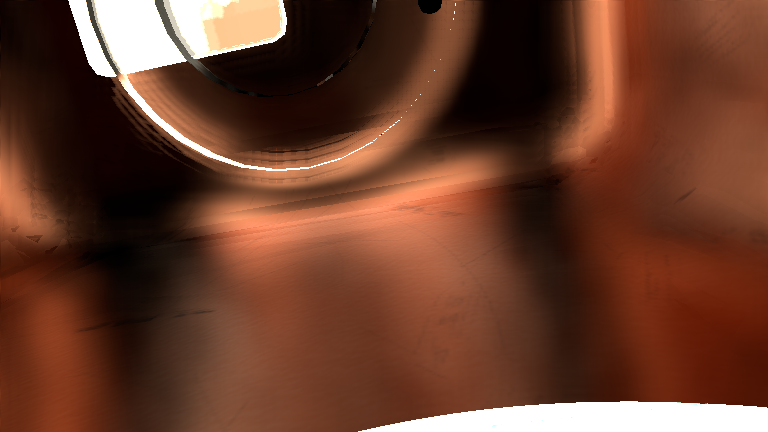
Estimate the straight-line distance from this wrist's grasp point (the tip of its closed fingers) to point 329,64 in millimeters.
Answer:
97

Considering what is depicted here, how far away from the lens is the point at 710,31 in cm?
3.4

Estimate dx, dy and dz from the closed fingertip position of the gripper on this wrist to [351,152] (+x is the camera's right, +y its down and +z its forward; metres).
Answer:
(-0.005, 0.024, -0.094)

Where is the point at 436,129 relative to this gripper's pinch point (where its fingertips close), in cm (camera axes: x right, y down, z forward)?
(0.5, 2.2, -9.5)

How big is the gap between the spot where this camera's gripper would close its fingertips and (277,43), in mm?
97

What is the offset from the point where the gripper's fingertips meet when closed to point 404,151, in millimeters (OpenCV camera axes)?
(1, 24, -95)

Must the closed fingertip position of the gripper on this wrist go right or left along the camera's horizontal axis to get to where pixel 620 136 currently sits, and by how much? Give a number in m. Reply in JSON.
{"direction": "right", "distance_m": 0.021}

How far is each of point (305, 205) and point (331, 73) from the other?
0.015 m

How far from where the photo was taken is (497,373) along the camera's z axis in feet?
0.070

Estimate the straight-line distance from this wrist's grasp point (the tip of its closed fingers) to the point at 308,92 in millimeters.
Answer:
97

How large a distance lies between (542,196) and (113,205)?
5.1 cm

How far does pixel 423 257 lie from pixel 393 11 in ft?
0.103

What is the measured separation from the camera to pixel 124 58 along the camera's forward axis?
62 mm

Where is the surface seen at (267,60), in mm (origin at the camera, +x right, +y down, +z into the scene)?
(-13, -18, 61)

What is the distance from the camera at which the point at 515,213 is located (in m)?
0.045

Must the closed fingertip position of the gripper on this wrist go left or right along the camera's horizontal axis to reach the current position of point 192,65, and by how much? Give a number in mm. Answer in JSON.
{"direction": "left", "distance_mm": 23}

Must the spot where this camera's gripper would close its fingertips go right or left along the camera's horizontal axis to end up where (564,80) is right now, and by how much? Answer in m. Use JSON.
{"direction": "right", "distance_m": 0.018}
